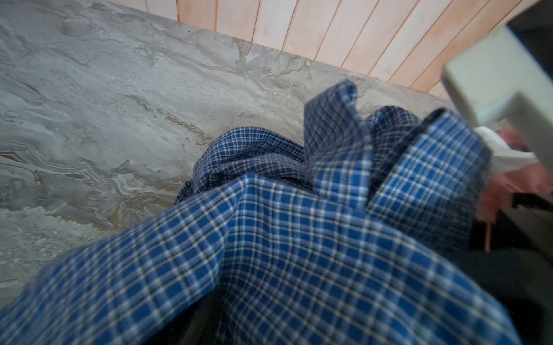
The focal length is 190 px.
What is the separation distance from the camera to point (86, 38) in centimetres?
25.1

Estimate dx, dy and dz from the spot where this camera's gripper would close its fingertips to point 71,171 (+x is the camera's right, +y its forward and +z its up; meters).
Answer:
(-0.185, 0.086, 0.056)

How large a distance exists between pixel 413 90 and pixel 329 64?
0.22 meters

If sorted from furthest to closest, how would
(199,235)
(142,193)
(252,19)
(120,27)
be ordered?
(252,19)
(120,27)
(142,193)
(199,235)

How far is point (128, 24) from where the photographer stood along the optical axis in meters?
0.28

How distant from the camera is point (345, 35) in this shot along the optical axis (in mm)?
386

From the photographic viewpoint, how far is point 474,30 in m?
0.40

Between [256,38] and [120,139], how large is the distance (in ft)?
0.99

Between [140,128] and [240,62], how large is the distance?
0.620ft

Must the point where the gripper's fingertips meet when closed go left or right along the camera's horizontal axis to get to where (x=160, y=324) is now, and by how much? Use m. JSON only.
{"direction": "left", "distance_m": 0.032}

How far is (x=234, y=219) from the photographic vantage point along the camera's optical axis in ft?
0.25

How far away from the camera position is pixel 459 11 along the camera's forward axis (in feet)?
1.22

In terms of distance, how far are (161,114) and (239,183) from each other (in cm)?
21.2

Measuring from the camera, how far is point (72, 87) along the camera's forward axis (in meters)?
0.22

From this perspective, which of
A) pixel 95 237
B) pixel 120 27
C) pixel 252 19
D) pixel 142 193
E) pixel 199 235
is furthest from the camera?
pixel 252 19

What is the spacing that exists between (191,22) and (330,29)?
0.848 ft

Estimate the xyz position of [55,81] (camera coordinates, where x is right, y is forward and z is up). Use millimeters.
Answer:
(-238, 213, 99)

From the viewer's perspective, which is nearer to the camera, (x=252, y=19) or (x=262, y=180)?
(x=262, y=180)

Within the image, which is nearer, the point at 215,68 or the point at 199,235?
the point at 199,235

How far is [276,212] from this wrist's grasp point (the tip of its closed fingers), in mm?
43

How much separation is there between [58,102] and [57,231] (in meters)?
0.13

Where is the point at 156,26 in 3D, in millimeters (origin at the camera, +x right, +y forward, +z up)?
(-177, 299, 217)

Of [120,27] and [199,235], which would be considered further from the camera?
[120,27]

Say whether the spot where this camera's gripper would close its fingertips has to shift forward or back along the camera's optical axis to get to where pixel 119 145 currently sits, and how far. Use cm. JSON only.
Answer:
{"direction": "forward", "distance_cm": 10.9}

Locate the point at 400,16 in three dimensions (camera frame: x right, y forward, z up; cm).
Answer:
(24.4, 36.8, 28.5)

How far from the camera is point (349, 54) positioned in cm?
41.7

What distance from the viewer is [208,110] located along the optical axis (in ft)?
0.85
